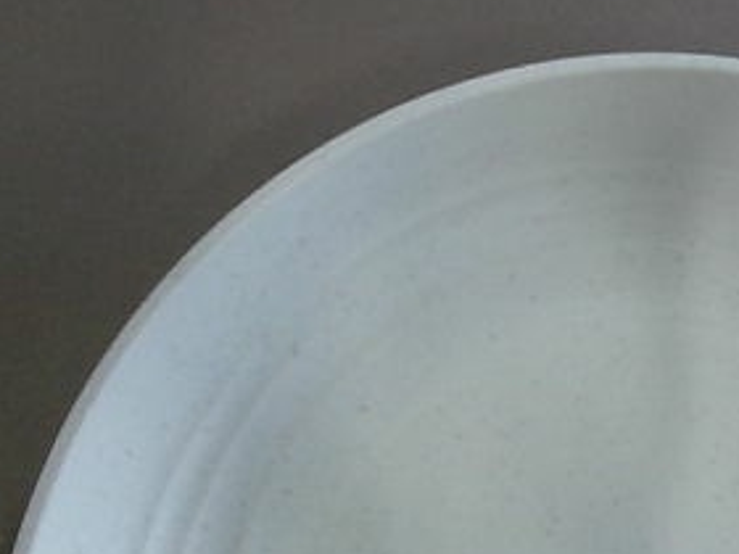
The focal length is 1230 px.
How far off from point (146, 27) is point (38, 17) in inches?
0.76

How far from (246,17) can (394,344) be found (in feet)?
0.23

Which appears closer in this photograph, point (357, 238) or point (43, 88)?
point (357, 238)

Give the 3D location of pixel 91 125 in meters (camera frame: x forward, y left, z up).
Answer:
(0.230, 0.049, 0.027)

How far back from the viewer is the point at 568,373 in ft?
0.70

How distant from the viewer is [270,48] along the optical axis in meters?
0.23

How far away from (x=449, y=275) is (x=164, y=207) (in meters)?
0.05

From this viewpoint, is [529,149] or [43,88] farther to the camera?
[43,88]

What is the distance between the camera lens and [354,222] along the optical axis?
0.20m

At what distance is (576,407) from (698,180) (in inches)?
1.77

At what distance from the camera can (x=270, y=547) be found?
20.6 cm

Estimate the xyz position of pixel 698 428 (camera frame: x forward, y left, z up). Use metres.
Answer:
(0.210, -0.057, -0.027)

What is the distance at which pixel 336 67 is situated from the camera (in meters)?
0.23

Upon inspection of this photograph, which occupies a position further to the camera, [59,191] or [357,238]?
[59,191]

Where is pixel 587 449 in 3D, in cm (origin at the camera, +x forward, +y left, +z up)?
(21.0, -3.7, -3.0)

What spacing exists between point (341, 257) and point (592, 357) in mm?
47

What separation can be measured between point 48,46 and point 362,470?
0.10 meters

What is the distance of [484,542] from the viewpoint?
8.15 inches

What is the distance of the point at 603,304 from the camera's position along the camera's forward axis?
0.21 metres

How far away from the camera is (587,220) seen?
21.3cm

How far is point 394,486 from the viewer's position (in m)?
0.21
